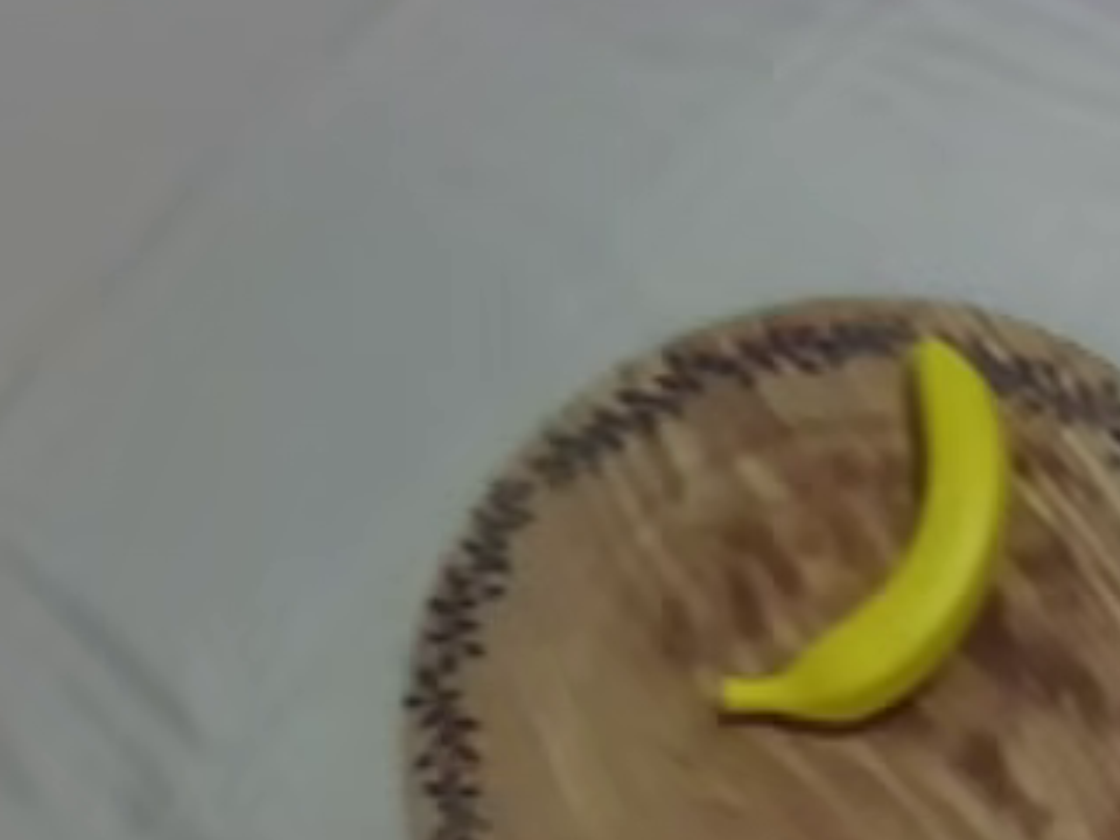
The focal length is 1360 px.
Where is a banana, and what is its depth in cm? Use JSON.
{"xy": [880, 652], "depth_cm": 46.0}
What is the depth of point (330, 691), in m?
0.525
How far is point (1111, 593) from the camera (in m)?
0.462
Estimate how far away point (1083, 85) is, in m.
0.545
